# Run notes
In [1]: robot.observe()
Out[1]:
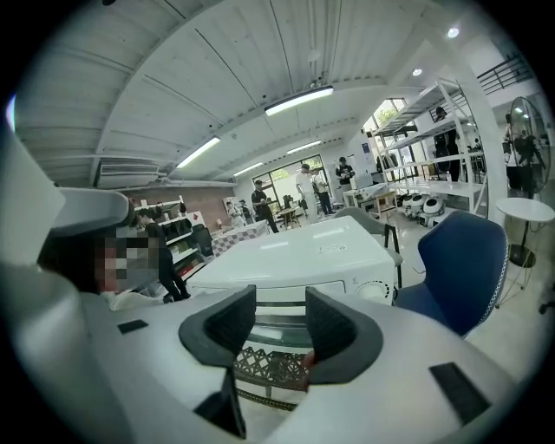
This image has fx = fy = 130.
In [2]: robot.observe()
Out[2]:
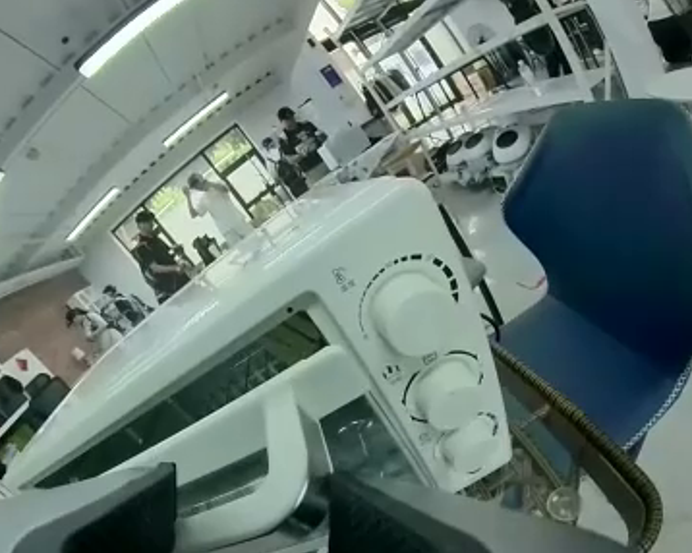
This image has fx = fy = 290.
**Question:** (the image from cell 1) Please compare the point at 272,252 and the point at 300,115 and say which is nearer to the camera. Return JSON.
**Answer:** {"estimate": "point at 272,252"}

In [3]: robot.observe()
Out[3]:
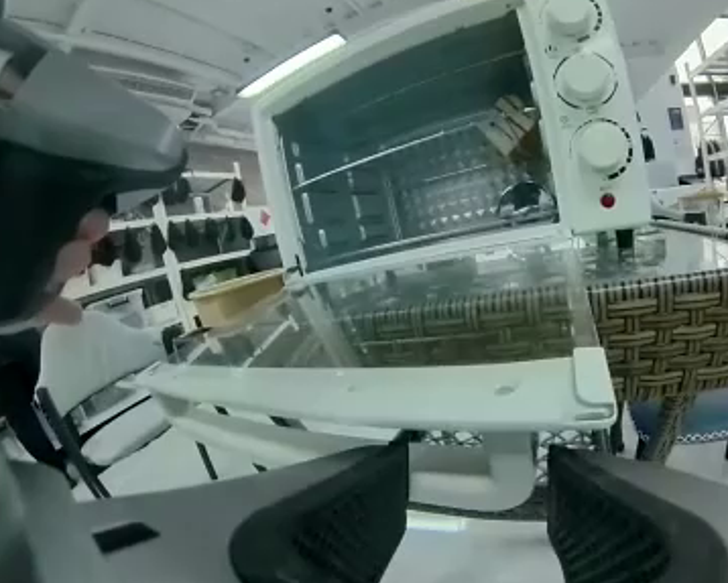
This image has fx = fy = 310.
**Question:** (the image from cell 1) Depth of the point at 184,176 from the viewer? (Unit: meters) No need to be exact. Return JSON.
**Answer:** {"estimate_m": 3.6}

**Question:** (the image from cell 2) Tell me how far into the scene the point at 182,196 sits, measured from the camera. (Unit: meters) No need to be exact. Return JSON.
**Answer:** {"estimate_m": 4.3}

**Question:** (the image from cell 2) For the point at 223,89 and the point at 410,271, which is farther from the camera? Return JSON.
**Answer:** {"estimate": "point at 223,89"}

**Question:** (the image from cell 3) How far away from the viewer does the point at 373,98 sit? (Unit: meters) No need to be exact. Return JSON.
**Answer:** {"estimate_m": 0.4}

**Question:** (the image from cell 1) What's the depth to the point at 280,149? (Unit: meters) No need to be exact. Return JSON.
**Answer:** {"estimate_m": 4.1}

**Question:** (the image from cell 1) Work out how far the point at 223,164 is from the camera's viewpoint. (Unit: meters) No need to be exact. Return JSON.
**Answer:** {"estimate_m": 4.2}

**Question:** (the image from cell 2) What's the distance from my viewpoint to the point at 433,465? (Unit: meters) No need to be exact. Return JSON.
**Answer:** {"estimate_m": 0.2}

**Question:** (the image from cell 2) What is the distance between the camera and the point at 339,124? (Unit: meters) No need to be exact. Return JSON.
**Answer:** {"estimate_m": 5.4}

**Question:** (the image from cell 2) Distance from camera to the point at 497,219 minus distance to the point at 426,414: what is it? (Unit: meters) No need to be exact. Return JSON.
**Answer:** {"estimate_m": 1.9}

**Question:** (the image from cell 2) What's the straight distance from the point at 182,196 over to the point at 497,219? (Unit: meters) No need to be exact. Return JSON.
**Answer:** {"estimate_m": 4.4}

